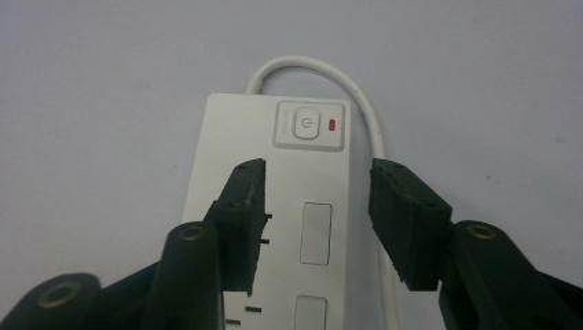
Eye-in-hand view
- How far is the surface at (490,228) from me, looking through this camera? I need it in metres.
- 0.068 metres
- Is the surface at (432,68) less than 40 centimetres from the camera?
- Yes
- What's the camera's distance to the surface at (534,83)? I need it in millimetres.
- 190 millimetres
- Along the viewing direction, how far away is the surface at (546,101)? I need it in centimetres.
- 18.5 centimetres
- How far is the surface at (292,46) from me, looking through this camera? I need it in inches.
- 8.3 inches
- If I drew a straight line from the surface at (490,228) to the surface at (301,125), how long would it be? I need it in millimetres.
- 108 millimetres
